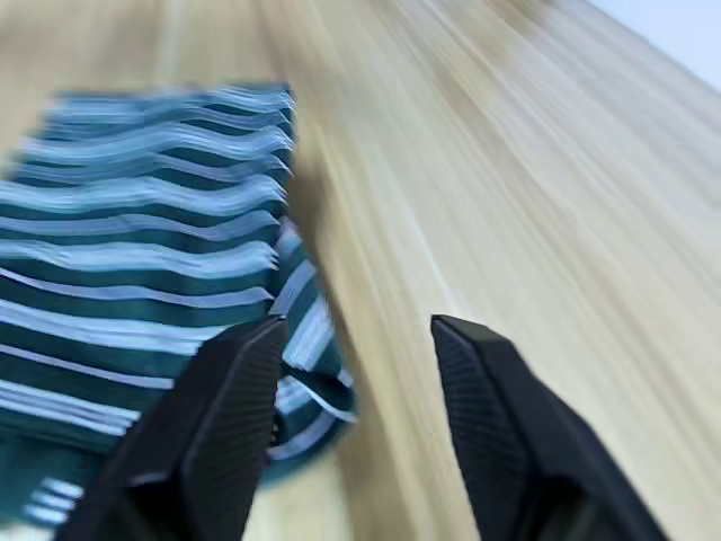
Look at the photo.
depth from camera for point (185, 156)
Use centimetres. Looks like 20.4 centimeters.
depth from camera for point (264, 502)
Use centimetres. Looks like 12.9 centimeters.
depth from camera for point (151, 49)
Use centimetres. Looks like 30.3 centimeters.
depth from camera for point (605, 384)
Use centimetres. Looks like 19.0 centimeters.
